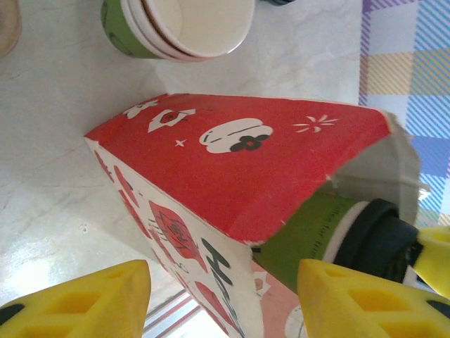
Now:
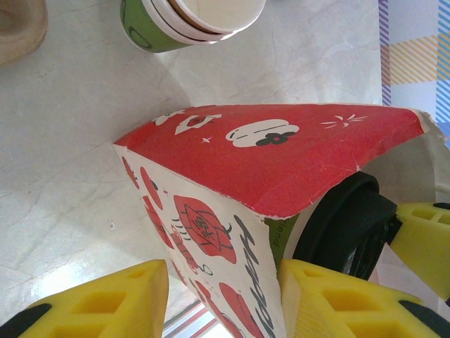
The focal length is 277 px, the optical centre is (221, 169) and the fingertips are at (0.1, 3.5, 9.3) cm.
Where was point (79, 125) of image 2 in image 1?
[53, 129]
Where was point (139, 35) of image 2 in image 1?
[120, 42]
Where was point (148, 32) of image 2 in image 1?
[129, 41]
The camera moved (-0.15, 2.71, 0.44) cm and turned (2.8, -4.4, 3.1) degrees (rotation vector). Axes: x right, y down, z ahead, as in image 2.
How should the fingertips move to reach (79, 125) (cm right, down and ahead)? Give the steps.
Same point in image 1: (53, 129)
Lens distortion: small
With the camera's turn undone = (53, 129) rotated by (-2.8, 4.4, -3.1) degrees = (80, 152)
Parallax in y = 152 - 125 = 27 px
Pixels from centre = 152 - 169 = -17 px
Depth = (focal length · move down - pixels from centre · move ahead) / parallax = (277 · 2.71 - (-17) · 0.44) / 27 = (750.67 - (-7.48)) / 27 = 758.15 / 27 = 28.1 cm
Right of the camera = (x - centre x) · depth / focal length = (79 - 221) · 28.1 / 277 = -14.4 cm
Down from the camera = (y - centre y) · depth / focal length = (125 - 169) · 28.1 / 277 = -4.5 cm
From the fingertips = (right, down, depth) - fingertips = (-14.4, -4.5, 28.1) - (0.1, 3.5, 9.3) = (-14.5, -8.0, 18.8) cm
If I closed now, would that point be between the fingertips? no
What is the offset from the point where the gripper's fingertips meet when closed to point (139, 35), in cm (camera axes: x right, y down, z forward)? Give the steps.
Same point in image 1: (120, 42)
Lens distortion: small
With the camera's turn undone = (120, 42) rotated by (-2.8, 4.4, -3.1) degrees = (139, 66)
Parallax in y = 66 - 35 = 31 px
Pixels from centre = 66 - 169 = -103 px
Depth = (focal length · move down - pixels from centre · move ahead) / parallax = (277 · 2.71 - (-103) · 0.44) / 31 = (750.67 - (-45.32)) / 31 = 795.99 / 31 = 25.7 cm
Right of the camera ≈ -7.6 cm
Down from the camera ≈ -12.6 cm
From the fingertips = (right, down, depth) - fingertips = (-7.6, -12.6, 25.7) - (0.1, 3.5, 9.3) = (-7.7, -16.1, 16.4) cm
If I closed now, would that point be between the fingertips? no
